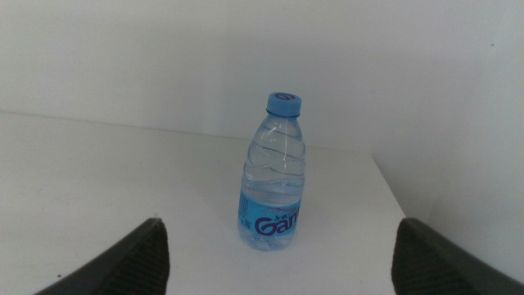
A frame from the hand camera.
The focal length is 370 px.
1. gripper aperture needed for the bottle? In cm, please.
6.1
2. how big is the bottle lengthwise
In cm, please.
16.4
